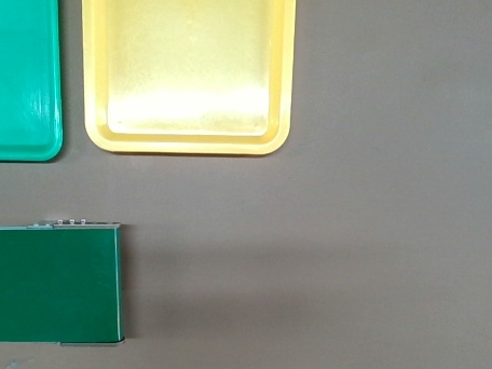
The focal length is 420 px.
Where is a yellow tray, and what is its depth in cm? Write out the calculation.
Pixel: (188, 54)
Endpoints: (84, 65), (291, 65)
Size in the image = 291 − 84 = 207 px
Physical size ≈ 26.3 cm
Depth = focal length × physical size ÷ size in the image = 420 × 26.3 ÷ 207 = 53.4 cm
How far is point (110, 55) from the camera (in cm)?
54.8
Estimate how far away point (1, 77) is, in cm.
55.4
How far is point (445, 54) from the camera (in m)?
0.547
